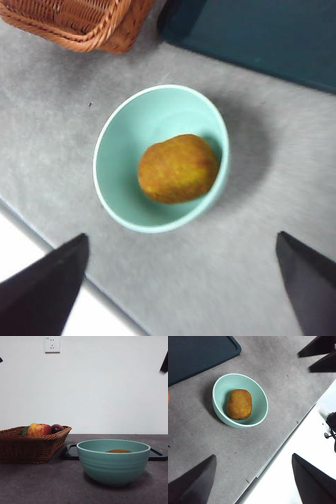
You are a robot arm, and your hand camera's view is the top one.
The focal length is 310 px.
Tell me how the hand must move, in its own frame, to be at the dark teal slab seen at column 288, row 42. right: 9.5 cm, up: 7.3 cm, forward: 20.1 cm
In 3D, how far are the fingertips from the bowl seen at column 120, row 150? approx. 19.1 cm
